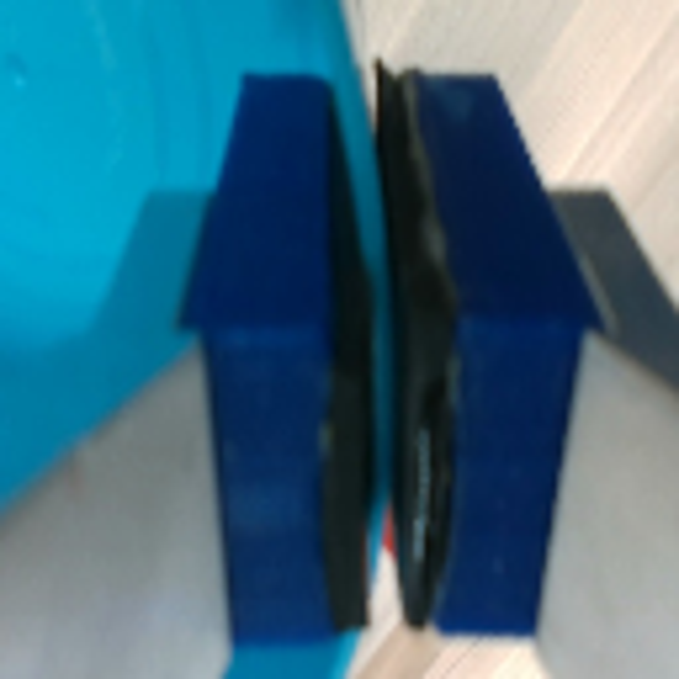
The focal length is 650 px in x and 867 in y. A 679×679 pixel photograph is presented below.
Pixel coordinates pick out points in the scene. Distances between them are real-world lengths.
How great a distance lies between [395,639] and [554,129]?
9.21 inches

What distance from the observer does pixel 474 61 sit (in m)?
0.265

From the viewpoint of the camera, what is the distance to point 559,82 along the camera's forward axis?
0.268 meters

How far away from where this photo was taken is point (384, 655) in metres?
0.392

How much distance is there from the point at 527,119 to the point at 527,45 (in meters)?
0.023

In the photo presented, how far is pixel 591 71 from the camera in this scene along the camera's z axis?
0.267 metres

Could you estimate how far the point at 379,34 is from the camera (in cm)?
26.0

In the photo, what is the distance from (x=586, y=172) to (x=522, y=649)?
22.1 centimetres

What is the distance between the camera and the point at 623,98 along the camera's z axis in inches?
10.66

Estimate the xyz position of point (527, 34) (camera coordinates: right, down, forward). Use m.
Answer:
(0.074, -0.090, 0.261)

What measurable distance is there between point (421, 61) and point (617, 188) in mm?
96

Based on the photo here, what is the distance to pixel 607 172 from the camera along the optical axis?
0.283 meters

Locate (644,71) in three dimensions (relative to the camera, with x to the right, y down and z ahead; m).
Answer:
(0.123, -0.081, 0.267)

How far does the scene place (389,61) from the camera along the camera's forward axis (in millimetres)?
264

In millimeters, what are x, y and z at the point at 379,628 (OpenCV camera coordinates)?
(22, 127, 384)

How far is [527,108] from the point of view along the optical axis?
27.2 centimetres
